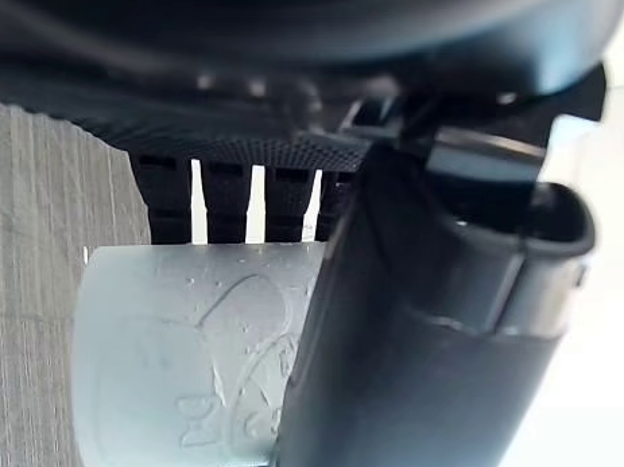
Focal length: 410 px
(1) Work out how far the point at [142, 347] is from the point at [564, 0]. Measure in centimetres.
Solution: 9.5
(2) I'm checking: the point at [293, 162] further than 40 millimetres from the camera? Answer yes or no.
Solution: Yes
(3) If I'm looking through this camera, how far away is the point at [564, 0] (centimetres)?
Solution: 4.4
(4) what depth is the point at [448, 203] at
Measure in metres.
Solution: 0.050
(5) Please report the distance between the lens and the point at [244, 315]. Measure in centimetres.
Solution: 9.7
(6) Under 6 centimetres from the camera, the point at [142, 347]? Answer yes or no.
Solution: No
